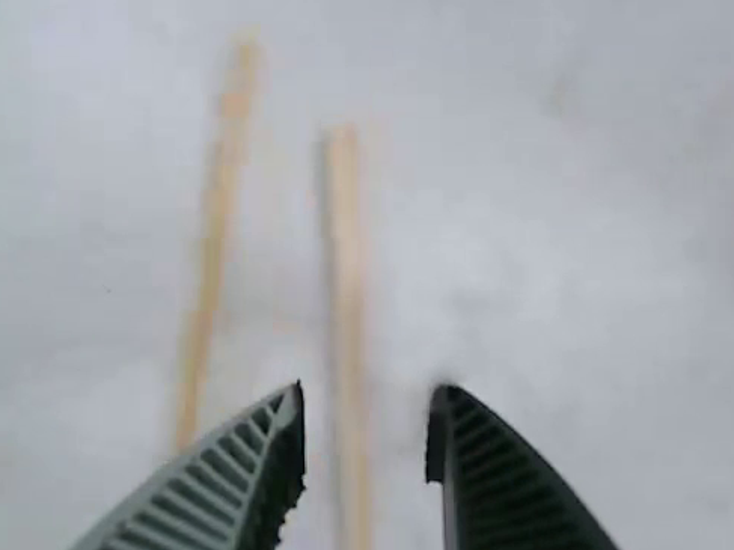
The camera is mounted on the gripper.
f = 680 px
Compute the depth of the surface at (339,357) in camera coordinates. Around 6.0 inches.
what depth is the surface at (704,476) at Around 6.0 inches.
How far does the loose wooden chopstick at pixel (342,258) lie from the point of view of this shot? Around 5.8 inches.
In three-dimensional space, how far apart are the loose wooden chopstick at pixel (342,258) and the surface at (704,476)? Around 3.7 inches.
